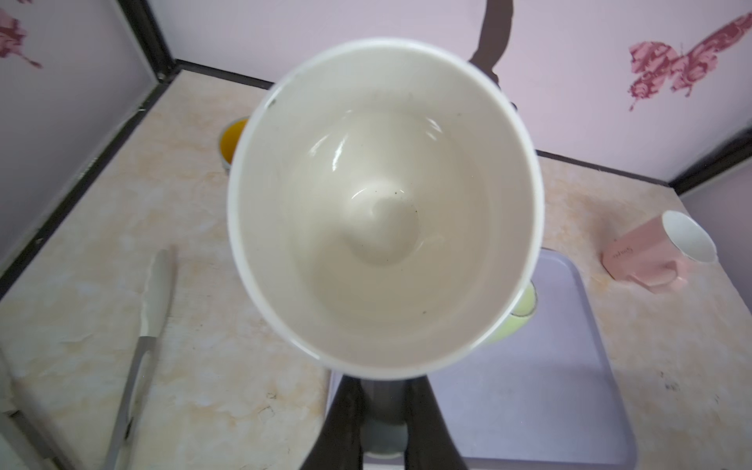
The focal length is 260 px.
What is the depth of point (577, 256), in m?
0.462
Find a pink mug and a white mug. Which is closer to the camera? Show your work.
Pink mug: pixel (651, 258), depth ~ 39.1 cm
White mug: pixel (353, 165), depth ~ 10.5 cm
Depths: 10.5 < 39.1
Answer: white mug
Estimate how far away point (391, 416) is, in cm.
7.0
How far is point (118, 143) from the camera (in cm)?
39.1
